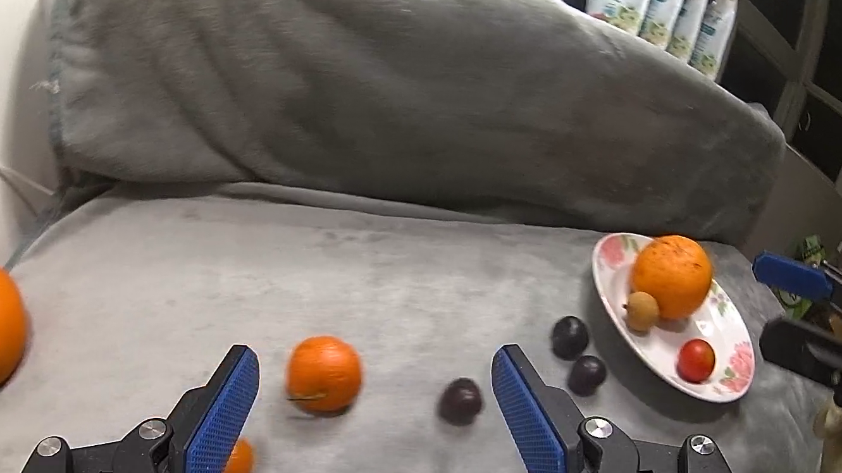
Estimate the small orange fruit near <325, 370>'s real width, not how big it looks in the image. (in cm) 3.4 centimetres
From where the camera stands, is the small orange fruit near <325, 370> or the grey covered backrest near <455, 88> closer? The small orange fruit
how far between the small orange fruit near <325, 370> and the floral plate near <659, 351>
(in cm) 24.6 centimetres
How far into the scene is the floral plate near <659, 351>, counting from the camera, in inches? 9.0 inches
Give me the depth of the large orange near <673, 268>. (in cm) 23.1 centimetres
